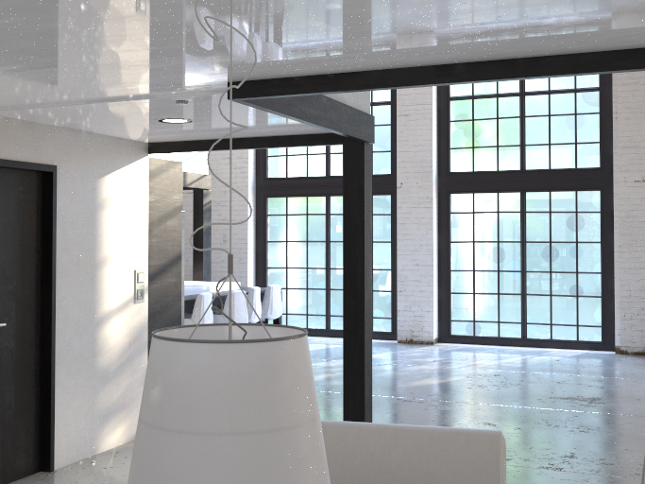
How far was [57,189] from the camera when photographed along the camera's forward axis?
5572 millimetres

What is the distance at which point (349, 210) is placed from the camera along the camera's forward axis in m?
5.77

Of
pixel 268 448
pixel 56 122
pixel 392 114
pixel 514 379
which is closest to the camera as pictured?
pixel 268 448

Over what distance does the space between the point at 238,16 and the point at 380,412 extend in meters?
5.21

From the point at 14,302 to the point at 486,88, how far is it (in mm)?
8570

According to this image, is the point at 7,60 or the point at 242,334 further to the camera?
the point at 7,60

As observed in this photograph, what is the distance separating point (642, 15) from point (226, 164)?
433 inches

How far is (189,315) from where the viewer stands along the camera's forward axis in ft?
31.1

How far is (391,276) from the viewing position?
12.7 metres

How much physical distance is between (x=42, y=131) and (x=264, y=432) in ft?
14.2

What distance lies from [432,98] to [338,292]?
331 centimetres

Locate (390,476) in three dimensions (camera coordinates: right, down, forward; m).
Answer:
(0.26, 0.89, 3.23)

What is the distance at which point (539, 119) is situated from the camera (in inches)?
469

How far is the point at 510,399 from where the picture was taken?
26.5 ft

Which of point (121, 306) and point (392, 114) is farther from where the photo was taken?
point (392, 114)

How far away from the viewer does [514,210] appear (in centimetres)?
1206

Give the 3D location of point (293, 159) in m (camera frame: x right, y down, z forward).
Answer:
(-0.47, -1.33, 13.39)

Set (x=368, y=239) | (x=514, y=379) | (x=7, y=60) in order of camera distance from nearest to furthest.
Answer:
(x=7, y=60), (x=368, y=239), (x=514, y=379)

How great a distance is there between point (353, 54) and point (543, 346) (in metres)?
9.24

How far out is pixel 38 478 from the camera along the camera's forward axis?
5.38 m

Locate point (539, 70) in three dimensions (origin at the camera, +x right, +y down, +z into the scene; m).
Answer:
(0.90, -0.71, 3.45)

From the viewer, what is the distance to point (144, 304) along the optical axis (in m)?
6.51

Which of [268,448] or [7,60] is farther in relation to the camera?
[7,60]
